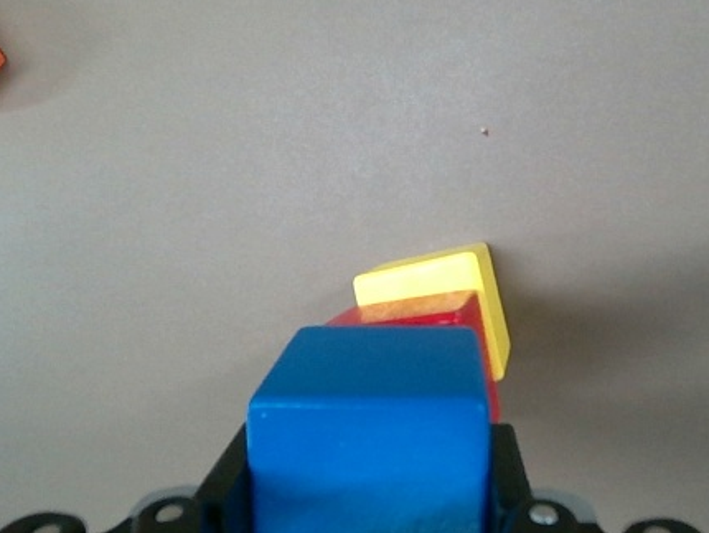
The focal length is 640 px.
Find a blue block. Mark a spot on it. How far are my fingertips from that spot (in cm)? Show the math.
Where the fingertips would meet: at (380, 459), depth: about 16.4 cm
Blue block: at (370, 464), depth: about 13.3 cm
Ahead = object depth - fingertip depth = 13.3 - 16.4 = -3.1 cm
Right of the fingertips: about 0.0 cm
Down from the fingertips: about -1.0 cm
Total distance = sqrt(ahead^2 + right^2 + down^2) = sqrt((-3.1)^2 + 0.0^2 + (-1.0)^2) = 3.3 cm
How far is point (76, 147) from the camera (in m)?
0.318
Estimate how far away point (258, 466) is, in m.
0.132
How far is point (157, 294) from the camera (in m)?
0.315
